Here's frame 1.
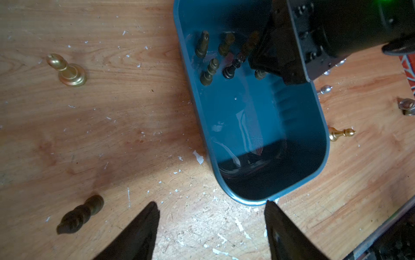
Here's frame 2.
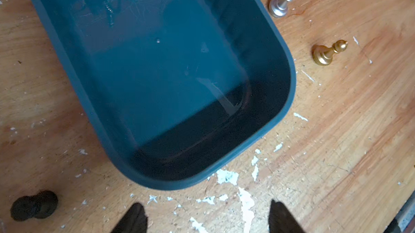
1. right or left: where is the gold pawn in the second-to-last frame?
left
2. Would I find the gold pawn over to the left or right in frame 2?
right
